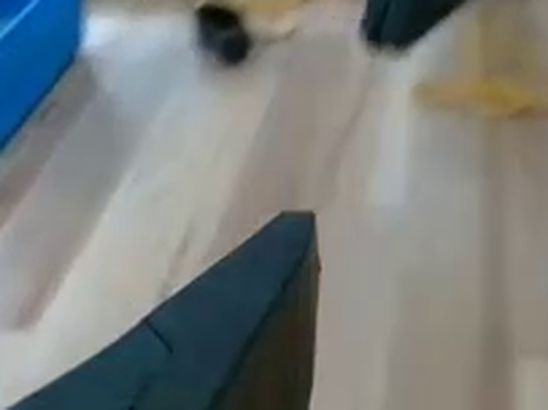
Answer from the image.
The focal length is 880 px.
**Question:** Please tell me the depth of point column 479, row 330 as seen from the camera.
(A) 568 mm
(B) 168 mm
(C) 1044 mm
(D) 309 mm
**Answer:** D

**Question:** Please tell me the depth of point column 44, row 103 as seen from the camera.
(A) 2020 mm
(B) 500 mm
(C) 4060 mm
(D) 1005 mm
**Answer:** B

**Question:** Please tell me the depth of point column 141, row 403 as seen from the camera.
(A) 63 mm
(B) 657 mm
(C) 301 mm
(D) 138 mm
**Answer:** A

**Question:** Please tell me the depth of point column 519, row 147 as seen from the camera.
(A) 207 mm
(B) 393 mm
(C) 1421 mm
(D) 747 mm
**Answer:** B

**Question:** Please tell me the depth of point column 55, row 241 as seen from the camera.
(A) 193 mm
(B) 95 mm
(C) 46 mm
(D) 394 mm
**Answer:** D

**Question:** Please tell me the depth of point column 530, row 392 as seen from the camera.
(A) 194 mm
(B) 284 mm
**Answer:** B

